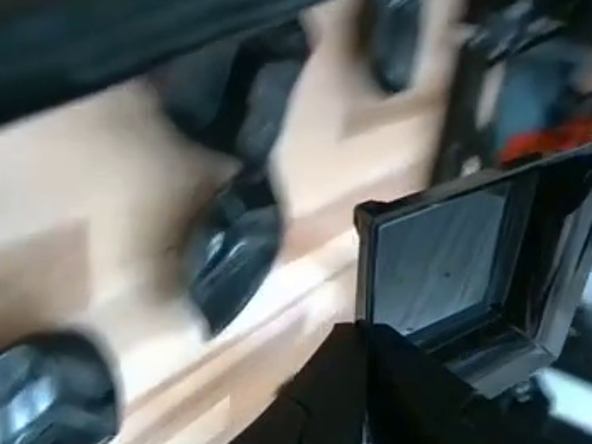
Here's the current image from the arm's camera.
Operator: the depth at the square plate near (490, 269)? Report lengths in centimetres.
Robot: The depth is 14.0 centimetres.
Operator: the depth at the spot at pixel (472, 421)? Report lengths in centimetres.
Robot: The depth is 6.5 centimetres.
Operator: the depth at the spot at pixel (395, 296)? Report lengths in centimetres.
Robot: The depth is 12.6 centimetres.
Operator: the depth at the spot at pixel (587, 215)? Report lengths in centimetres.
Robot: The depth is 13.7 centimetres.
Operator: the depth at the spot at pixel (512, 427)? Report lengths in centimetres.
Robot: The depth is 6.3 centimetres.
Operator: the depth at the spot at pixel (199, 206)? Report lengths in centimetres.
Robot: The depth is 31.1 centimetres.
Operator: How far into the scene is the spot at pixel (424, 400), counting from the camera? Report lengths in centimetres.
Robot: About 7.1 centimetres from the camera.
